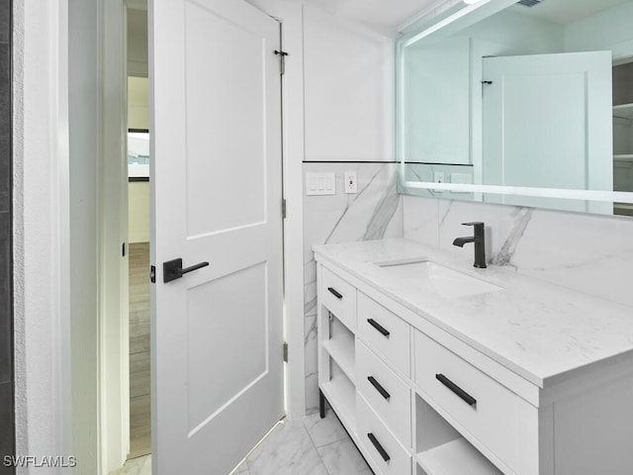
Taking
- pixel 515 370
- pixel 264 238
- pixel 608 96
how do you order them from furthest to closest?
pixel 264 238, pixel 608 96, pixel 515 370

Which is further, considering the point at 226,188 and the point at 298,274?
the point at 298,274

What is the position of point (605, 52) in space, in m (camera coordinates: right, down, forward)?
(0.83, -0.53, 1.07)

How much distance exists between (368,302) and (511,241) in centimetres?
60

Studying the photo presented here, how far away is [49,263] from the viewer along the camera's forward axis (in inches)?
36.7

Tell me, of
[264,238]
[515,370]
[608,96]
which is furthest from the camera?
[264,238]

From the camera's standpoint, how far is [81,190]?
126 cm

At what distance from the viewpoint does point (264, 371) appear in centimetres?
177

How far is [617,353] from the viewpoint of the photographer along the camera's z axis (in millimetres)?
762

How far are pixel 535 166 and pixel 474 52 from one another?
609 mm

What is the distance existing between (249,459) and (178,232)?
41.9 inches

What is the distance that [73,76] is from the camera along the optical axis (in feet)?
3.82

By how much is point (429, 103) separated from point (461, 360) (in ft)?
4.51

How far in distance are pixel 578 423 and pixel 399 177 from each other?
1.46 metres

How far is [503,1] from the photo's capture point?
135 centimetres

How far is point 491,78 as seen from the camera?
147 centimetres

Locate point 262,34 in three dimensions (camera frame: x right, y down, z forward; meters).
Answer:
(-0.24, -0.90, 1.65)

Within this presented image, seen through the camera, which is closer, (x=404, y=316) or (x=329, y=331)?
(x=404, y=316)

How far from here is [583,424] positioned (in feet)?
2.55

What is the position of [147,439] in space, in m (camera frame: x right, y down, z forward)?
(-0.82, 0.98, 1.80)

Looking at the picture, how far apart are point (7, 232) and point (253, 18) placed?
1263mm

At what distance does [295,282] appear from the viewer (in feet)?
6.12

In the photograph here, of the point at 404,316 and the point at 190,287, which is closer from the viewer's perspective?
the point at 404,316
